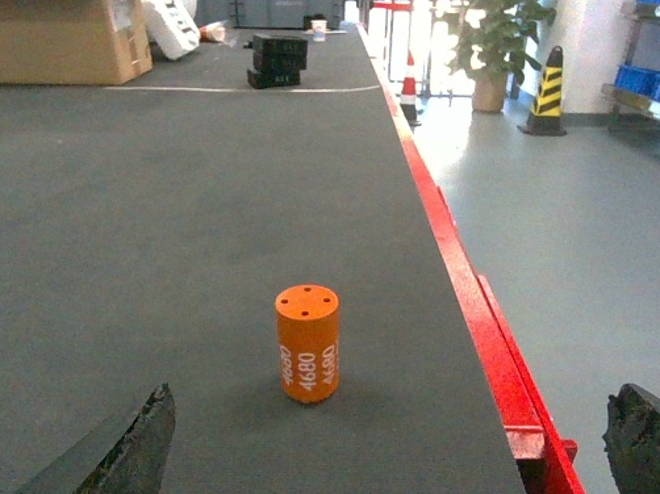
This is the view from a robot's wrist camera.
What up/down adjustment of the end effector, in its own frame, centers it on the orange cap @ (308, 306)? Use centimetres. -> 12.5 cm down
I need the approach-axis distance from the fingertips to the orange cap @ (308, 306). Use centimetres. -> about 23.1 cm
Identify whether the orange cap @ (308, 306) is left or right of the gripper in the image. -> left
